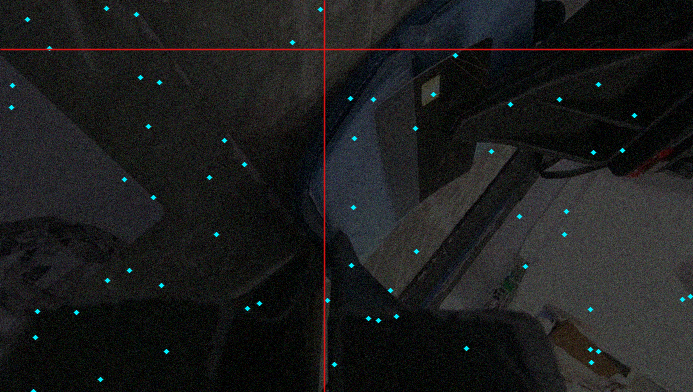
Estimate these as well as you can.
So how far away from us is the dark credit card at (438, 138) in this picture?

6.2 inches.

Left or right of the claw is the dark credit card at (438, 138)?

Right.

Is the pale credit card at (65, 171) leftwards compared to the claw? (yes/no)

Yes.

